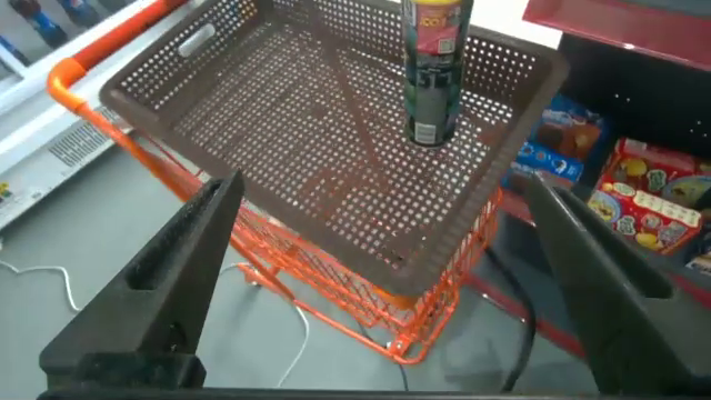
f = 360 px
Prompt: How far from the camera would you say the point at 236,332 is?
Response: 47.6in

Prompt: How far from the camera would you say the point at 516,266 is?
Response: 45.3in

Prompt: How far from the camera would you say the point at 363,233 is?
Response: 17.9in

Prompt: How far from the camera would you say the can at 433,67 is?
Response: 14.6in

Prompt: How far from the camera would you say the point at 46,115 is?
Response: 53.9in

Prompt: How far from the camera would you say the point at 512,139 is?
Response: 15.5in

